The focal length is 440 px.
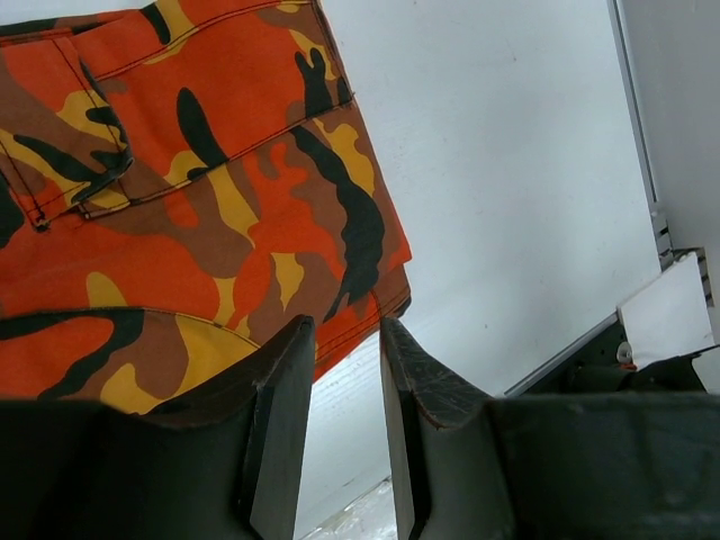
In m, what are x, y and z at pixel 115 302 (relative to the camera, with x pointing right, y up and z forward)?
(-0.127, -0.013, 0.224)

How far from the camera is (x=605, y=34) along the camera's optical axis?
20.19 inches

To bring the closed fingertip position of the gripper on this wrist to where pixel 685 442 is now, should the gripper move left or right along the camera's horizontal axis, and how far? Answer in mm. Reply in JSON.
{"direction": "right", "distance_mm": 29}

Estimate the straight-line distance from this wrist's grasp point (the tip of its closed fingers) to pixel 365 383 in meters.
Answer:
0.225

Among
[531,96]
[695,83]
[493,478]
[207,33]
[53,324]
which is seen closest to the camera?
[493,478]

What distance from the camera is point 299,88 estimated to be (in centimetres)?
27.9

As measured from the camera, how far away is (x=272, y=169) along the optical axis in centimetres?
27.4

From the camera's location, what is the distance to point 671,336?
583mm

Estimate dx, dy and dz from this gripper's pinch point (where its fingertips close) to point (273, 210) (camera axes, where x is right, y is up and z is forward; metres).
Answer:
(-0.049, 0.056, 0.121)

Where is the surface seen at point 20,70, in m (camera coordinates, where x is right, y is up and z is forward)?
(-0.179, 0.108, 0.228)

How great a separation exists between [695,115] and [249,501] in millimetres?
703

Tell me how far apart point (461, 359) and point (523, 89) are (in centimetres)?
28.1

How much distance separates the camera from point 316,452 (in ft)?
1.125

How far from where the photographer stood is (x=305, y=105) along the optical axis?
0.918 ft

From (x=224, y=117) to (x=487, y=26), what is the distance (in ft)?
0.970

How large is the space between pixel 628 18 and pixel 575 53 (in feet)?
0.500

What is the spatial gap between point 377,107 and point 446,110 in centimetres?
7.3

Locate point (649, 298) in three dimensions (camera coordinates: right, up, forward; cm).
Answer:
(36.7, -2.9, 55.8)

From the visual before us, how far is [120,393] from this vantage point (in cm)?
23.0

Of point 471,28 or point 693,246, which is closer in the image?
point 471,28

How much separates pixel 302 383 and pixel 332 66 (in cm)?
24.3

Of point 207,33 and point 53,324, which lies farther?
point 207,33

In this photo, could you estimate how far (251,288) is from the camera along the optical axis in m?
0.259

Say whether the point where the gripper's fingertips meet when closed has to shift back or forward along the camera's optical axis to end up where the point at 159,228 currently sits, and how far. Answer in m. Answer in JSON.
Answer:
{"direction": "forward", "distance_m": 0.096}

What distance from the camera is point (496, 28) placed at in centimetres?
42.7

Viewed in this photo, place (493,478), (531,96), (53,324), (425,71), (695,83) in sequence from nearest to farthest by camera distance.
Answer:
(493,478), (53,324), (425,71), (531,96), (695,83)

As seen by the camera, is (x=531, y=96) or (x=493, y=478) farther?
(x=531, y=96)
